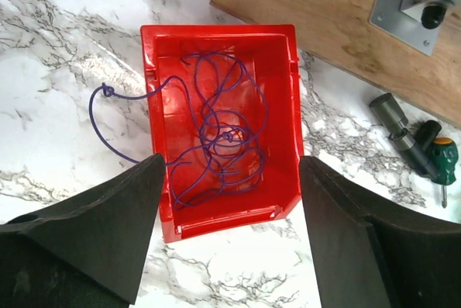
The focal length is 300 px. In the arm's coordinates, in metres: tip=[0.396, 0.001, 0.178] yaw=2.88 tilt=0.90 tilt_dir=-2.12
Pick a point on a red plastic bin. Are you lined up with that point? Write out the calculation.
Red plastic bin: at (266, 47)
Going straight down, the gripper lands at: (188, 140)
Offset right in the picture ≈ 0.063 m
Offset up in the picture ≈ 0.084 m
Picture right, in the arm's axes = (cos(yaw), sin(yaw)) = (cos(2.88), sin(2.88)) = (-0.966, 0.259)
Picture up, in the arm's axes = (-sin(yaw), cos(yaw)) = (-0.259, -0.966)
Move = offset right × picture right + offset up × picture up = 0.063 × (-0.966, 0.259) + 0.084 × (-0.259, -0.966) = (-0.083, -0.065) m
New position = tip + move = (0.396, 0.001) + (-0.083, -0.065) = (0.313, -0.064) m
Length of the move = √((-0.083)² + (-0.065)²) = 0.105 m
Lined up (within 0.02 m)? 0.105 ≥ 0.02, so no
